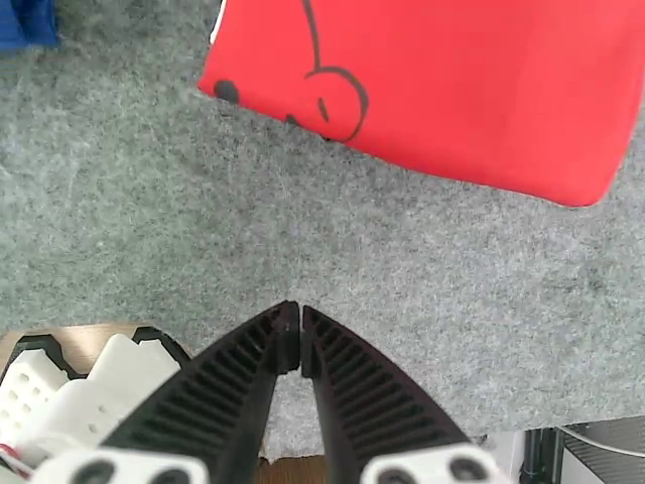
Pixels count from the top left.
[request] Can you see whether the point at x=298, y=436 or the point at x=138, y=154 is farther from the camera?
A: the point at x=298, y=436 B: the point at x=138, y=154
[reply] A
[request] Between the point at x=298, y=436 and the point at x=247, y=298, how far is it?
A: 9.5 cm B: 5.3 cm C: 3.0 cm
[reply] A
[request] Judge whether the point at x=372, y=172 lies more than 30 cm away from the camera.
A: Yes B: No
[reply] B
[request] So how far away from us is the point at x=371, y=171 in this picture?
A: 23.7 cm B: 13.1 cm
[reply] A
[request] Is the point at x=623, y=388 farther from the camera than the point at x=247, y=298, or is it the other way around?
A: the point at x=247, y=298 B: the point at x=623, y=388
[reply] B
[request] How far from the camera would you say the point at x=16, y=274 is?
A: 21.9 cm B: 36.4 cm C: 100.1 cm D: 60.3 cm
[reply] A
